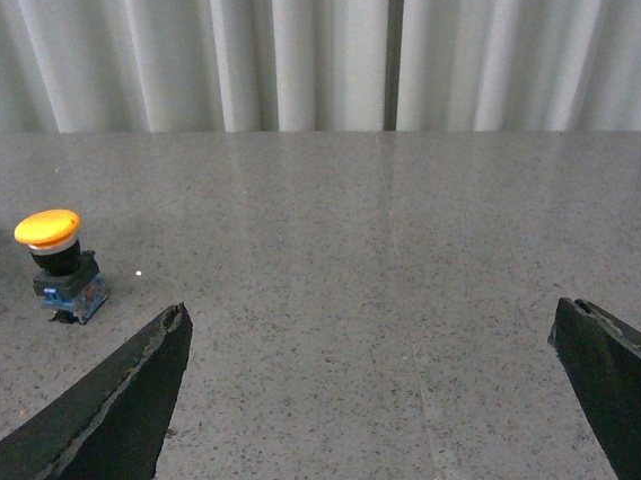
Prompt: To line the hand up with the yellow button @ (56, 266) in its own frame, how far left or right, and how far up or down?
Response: 18.6 cm to the left; 11.0 cm down.

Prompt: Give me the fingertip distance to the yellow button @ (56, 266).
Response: Approximately 27.2 cm.

